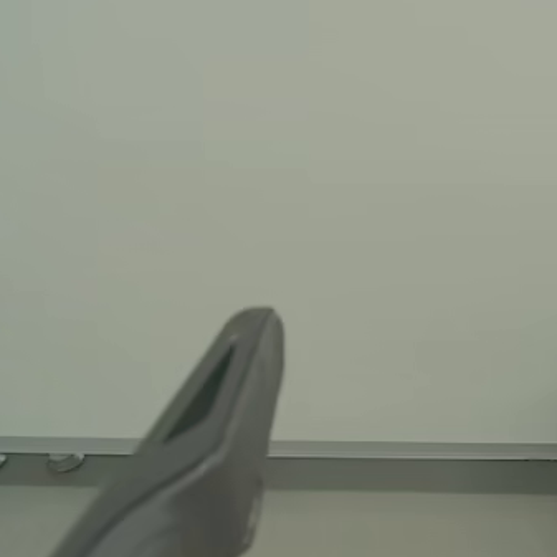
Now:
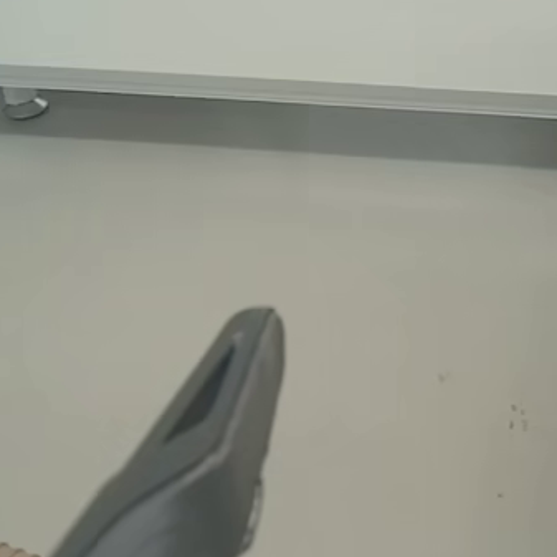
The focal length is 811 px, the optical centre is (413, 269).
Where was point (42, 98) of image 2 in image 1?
[80, 454]
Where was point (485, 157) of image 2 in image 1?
[441, 487]
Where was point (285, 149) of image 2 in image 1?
[281, 489]
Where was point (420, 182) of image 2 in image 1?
[392, 513]
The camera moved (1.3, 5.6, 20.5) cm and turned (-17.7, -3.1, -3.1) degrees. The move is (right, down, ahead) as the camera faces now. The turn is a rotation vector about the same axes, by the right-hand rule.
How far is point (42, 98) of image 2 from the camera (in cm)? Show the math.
Same point in image 1: (80, 454)
Lens distortion: small
Corrected for the turn = (80, 454) rotated by (17.7, 3.1, 3.1) degrees = (134, 183)
Parallax in x = 134 - 42 = 92 px
Pixels from centre = 134 - 413 = -279 px
Depth = (focal length × move right - pixels from centre × move ahead) / parallax = (811 × 1.3 - (-279) × 20.5) / 92 = (1054.3 - (-5719.5)) / 92 = 6773.8 / 92 = 73.6 cm
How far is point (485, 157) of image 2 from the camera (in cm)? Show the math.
Same point in image 1: (441, 487)
Lens distortion: small
Corrected for the turn = (441, 487) rotated by (17.7, 3.1, 3.1) degrees = (479, 234)
Parallax in y = 234 - 157 = 77 px
Pixels from centre = 234 - 269 = -35 px
Depth = (focal length × move down - pixels from centre × move ahead) / parallax = (811 × 5.6 - (-35) × 20.5) / 77 = (4541.6 - (-717.5)) / 77 = 5259.1 / 77 = 68.3 cm
